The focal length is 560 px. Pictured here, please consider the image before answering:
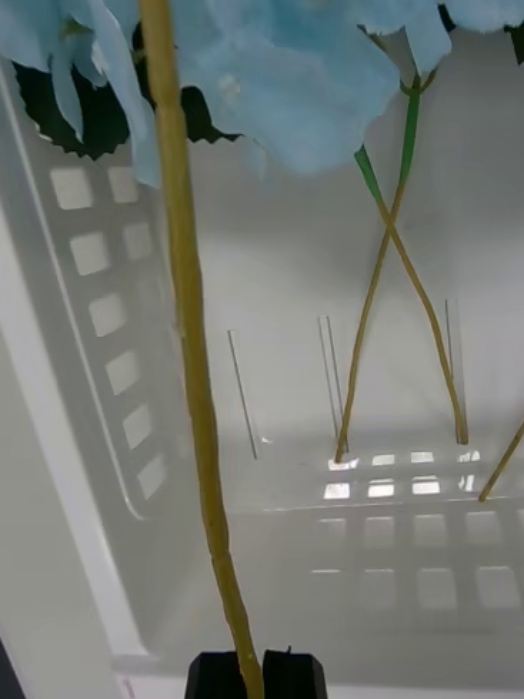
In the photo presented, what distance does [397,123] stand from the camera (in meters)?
0.25

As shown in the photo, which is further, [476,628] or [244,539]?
[244,539]

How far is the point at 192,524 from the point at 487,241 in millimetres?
196

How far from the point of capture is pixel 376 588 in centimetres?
24.4

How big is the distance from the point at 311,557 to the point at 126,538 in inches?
3.78

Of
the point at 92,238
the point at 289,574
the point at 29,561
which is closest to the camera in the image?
the point at 92,238

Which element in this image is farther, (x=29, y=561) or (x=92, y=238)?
(x=29, y=561)

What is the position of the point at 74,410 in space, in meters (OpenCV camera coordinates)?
(-0.070, 0.023, 0.207)

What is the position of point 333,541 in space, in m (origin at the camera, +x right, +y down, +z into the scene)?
(0.036, 0.098, 0.280)

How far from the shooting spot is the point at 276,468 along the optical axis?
11.96 inches

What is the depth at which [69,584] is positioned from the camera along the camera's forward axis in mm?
378

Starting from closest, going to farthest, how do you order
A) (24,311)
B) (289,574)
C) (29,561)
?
(24,311) < (289,574) < (29,561)

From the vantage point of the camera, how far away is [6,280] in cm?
19.1

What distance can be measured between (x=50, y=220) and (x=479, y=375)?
200 millimetres

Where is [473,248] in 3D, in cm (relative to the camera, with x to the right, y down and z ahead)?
(9.4, -4.5, 25.4)

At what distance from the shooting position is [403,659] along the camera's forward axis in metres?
0.21

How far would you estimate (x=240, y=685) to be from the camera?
0.10 metres

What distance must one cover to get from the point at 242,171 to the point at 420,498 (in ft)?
0.61

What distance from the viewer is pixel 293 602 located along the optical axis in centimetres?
24.5

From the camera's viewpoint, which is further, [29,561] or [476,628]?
[29,561]

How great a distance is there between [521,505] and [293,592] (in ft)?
0.40

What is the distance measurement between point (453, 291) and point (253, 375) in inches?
4.16

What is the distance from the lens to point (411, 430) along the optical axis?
28.3 centimetres
